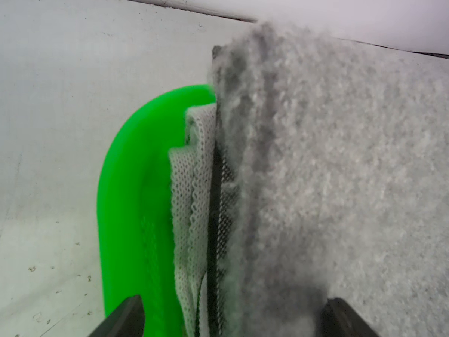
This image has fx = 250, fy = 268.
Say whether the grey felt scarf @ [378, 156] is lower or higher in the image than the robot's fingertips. Higher
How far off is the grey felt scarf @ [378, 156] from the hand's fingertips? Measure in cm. About 7.9 cm
